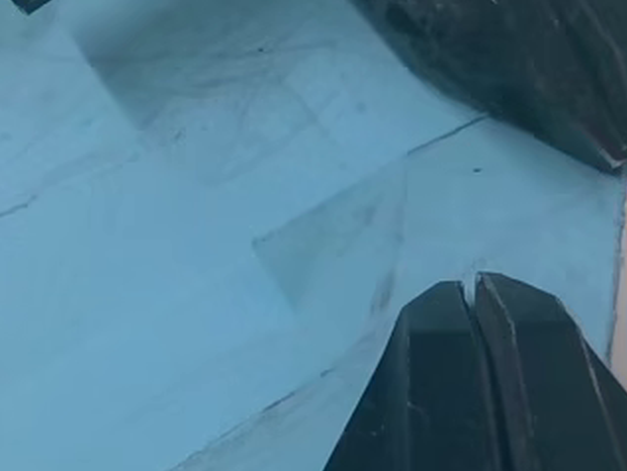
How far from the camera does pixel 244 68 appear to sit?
13.5cm

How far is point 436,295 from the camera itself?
0.086 metres

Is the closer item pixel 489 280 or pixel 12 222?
pixel 489 280

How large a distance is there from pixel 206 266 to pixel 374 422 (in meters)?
0.050

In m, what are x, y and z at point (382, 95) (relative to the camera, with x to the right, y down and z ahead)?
(0.011, -0.023, 0.126)

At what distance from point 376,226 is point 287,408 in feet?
0.096

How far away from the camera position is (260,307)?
11.0 cm

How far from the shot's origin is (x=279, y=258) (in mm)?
113

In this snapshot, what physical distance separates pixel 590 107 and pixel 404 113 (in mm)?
31

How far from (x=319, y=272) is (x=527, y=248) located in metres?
0.030

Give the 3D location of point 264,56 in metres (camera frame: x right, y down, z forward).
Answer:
(-0.008, -0.031, 0.136)

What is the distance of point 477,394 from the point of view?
0.228 feet

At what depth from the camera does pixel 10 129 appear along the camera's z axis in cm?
13.7

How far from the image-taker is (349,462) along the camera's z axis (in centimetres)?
6.9

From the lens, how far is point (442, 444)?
6.5 centimetres

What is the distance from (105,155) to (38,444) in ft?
0.158

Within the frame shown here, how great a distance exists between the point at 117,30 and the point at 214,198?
4.6 centimetres

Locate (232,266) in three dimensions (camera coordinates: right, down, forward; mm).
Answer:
(-11, 4, 114)

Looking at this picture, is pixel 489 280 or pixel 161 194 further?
pixel 161 194

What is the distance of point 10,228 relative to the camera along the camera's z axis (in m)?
0.125
